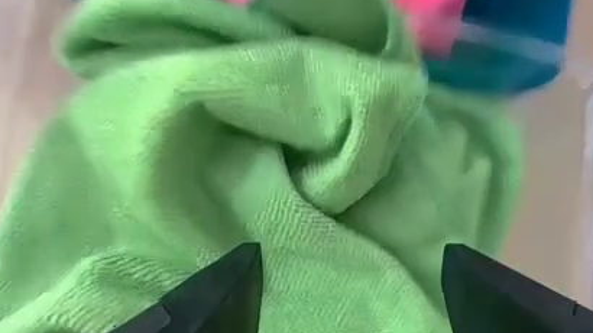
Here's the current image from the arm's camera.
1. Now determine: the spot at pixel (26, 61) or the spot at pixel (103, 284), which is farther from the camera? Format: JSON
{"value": "spot at pixel (26, 61)"}
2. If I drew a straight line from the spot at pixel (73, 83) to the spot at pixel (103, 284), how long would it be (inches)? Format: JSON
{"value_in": 5.7}
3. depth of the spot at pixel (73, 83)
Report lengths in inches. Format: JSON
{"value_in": 9.9}
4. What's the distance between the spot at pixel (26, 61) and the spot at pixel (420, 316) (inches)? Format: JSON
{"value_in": 9.1}
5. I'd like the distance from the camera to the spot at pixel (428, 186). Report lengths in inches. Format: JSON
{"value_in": 6.9}
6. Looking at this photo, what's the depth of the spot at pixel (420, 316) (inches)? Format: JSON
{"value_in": 6.2}
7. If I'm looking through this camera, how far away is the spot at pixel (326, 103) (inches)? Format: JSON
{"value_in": 5.8}
